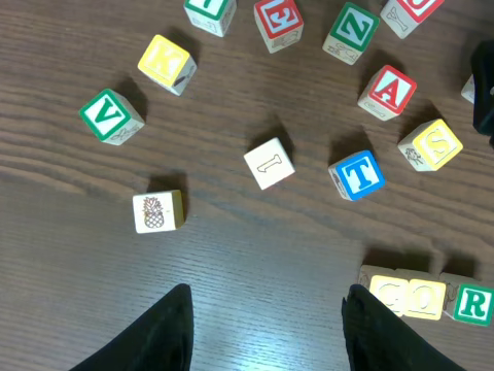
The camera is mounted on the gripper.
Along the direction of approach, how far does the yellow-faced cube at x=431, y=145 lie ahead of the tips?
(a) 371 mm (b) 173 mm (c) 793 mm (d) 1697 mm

(b) 173 mm

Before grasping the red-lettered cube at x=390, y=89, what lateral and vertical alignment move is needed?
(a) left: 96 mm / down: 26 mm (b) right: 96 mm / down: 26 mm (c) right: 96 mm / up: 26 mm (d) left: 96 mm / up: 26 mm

(c) right: 96 mm / up: 26 mm

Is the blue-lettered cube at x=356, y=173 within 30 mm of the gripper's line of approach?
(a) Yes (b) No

(b) No

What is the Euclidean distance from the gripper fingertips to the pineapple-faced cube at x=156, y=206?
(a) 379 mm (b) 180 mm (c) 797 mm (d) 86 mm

(b) 180 mm

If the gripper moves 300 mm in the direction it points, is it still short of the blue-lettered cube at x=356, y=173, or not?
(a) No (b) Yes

(a) No

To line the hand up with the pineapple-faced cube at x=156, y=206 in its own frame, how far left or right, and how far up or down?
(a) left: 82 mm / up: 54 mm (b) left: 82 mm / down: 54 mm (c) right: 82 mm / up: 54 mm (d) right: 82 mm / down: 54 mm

(b) left: 82 mm / down: 54 mm

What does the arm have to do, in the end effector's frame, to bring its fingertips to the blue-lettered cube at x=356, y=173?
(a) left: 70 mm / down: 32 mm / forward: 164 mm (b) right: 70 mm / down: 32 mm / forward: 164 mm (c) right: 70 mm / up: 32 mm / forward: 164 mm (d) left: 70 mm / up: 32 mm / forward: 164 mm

(b) right: 70 mm / down: 32 mm / forward: 164 mm

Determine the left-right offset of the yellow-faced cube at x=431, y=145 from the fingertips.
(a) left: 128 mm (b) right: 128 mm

(b) right: 128 mm

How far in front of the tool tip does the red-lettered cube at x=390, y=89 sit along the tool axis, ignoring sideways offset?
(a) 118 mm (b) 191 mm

(b) 191 mm

